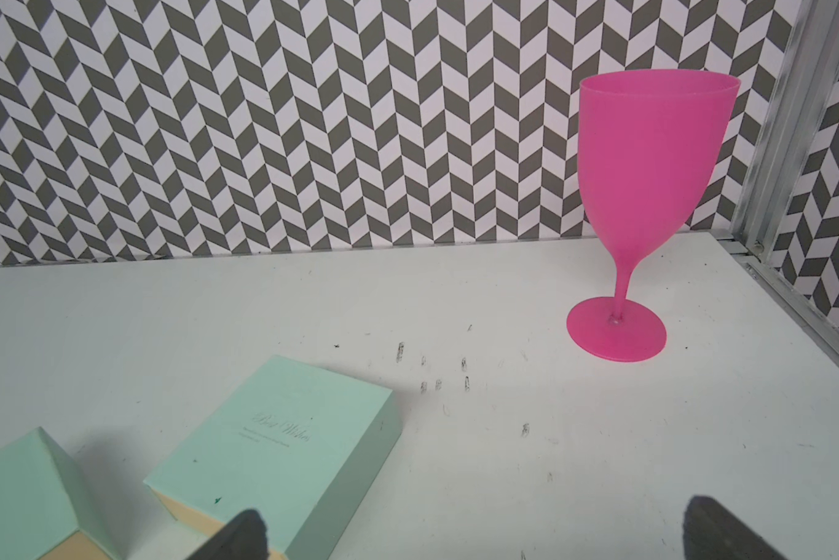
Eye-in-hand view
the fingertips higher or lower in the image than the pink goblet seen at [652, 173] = lower
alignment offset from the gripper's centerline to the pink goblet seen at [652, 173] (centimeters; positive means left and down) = (-12.0, -3.4)
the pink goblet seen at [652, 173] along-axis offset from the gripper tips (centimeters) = 17.5
